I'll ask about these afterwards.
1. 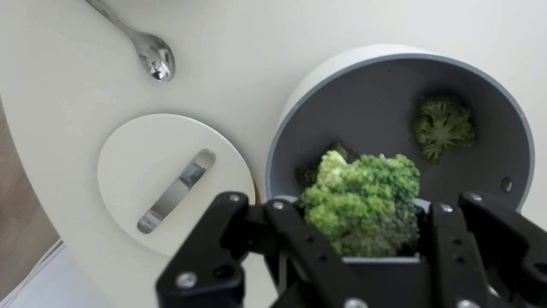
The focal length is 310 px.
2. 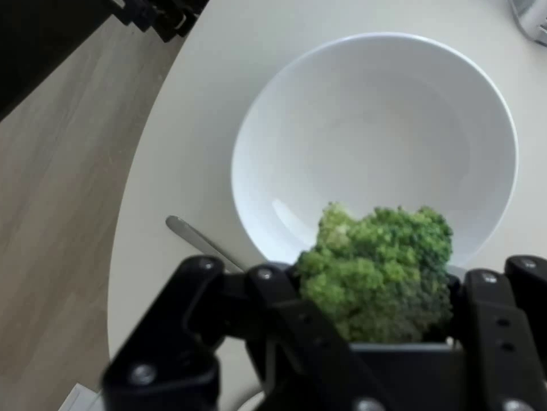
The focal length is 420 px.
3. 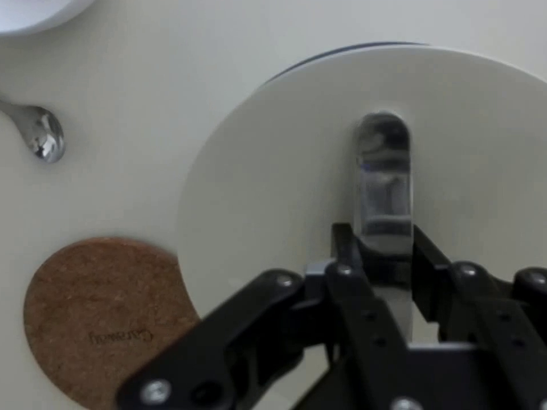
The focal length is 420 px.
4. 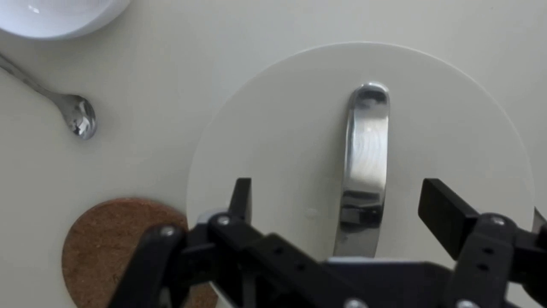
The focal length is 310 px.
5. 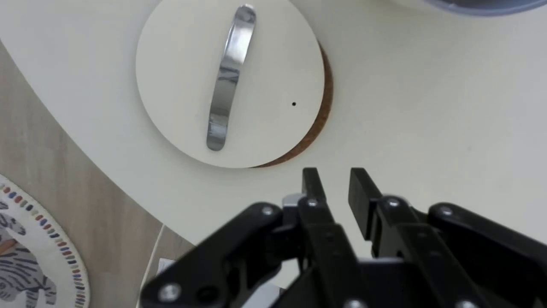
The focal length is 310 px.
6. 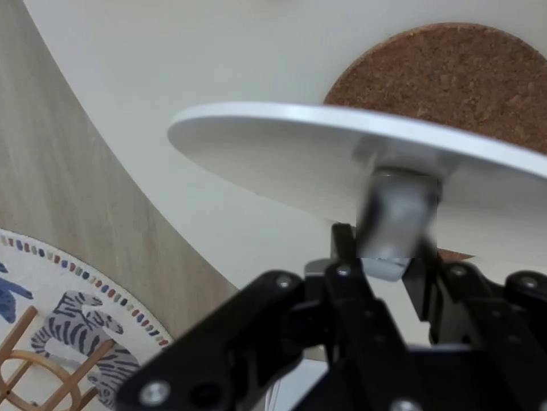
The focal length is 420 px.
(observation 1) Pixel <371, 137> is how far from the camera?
342 millimeters
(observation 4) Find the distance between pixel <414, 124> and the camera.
172 millimeters
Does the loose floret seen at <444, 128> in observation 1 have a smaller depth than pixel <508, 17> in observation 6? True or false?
False
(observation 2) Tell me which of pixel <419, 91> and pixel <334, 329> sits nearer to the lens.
Pixel <334, 329>
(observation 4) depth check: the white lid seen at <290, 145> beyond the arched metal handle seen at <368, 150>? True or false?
True
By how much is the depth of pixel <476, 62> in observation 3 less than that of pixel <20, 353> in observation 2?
1319 millimeters
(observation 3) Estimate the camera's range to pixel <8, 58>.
337 millimeters
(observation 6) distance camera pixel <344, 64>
289 millimeters
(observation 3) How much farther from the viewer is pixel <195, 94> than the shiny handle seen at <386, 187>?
172 millimeters
